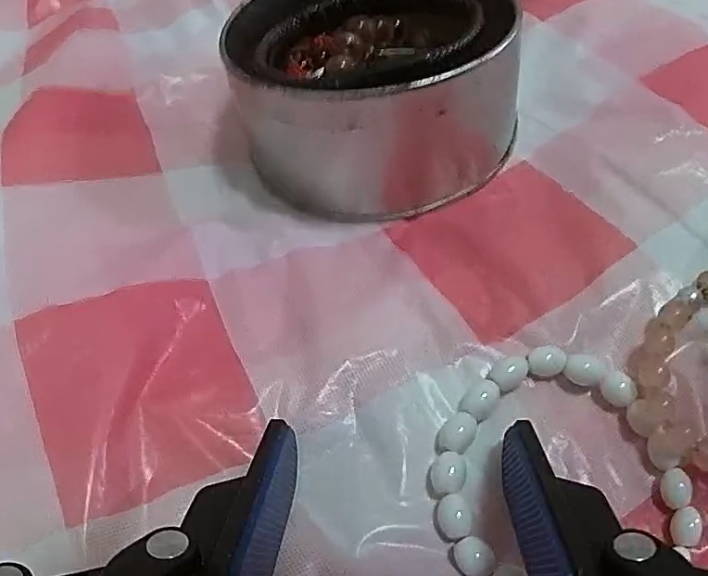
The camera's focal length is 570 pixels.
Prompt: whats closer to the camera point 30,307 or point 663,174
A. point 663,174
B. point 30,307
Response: B

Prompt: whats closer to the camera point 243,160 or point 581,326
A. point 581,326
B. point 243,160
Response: A

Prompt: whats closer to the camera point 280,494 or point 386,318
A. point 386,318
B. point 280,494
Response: B

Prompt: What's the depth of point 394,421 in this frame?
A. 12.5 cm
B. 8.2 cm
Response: A

